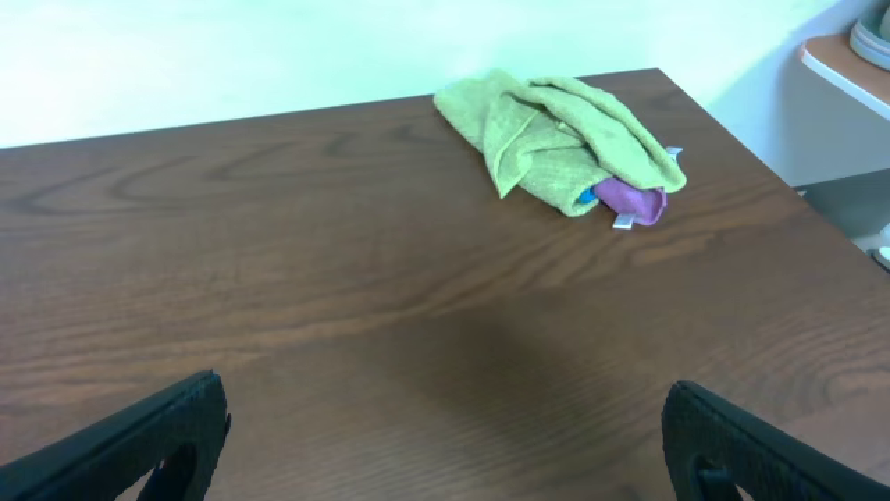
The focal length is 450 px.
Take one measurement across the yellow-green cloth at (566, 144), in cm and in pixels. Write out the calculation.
True size ≈ 31.9 cm
Endpoints: (438, 109), (684, 178)
Size in the image = sqrt((684 - 438)^2 + (178 - 109)^2) = 255 px
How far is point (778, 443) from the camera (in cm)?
6.7
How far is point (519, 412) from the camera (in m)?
0.37
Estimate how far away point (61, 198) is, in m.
0.48
